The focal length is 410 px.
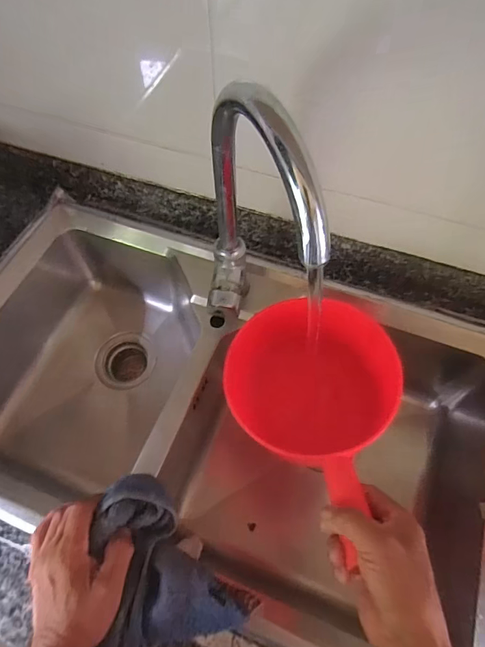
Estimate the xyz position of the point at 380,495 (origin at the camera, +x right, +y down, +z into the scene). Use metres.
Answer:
(0.132, 0.164, 0.397)

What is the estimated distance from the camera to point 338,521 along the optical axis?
1.173ft

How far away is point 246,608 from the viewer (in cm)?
39.7

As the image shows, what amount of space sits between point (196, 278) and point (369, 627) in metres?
0.470

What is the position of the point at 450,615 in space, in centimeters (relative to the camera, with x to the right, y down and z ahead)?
(22.7, 31.8, 45.2)

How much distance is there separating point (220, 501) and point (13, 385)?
38.8 cm

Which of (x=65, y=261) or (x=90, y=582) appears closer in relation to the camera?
(x=90, y=582)

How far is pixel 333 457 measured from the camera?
0.418 metres

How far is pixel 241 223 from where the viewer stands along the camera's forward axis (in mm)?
627

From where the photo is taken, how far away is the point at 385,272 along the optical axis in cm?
60.2

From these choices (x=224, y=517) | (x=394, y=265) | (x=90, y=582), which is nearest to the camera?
(x=90, y=582)

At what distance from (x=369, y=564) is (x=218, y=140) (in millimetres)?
385

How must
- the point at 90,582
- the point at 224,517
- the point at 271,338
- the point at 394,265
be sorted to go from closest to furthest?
1. the point at 90,582
2. the point at 271,338
3. the point at 394,265
4. the point at 224,517

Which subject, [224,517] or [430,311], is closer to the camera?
[430,311]

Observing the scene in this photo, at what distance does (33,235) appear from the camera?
0.661m

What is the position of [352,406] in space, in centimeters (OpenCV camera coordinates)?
(14.3, 10.8, 53.7)

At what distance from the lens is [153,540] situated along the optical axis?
0.423 meters

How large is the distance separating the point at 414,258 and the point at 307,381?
0.226 metres

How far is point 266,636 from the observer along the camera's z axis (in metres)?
0.412

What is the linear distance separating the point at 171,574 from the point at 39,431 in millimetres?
372

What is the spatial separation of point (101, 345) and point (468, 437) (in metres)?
0.614

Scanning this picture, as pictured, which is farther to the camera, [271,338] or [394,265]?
[394,265]

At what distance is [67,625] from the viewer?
1.206 ft
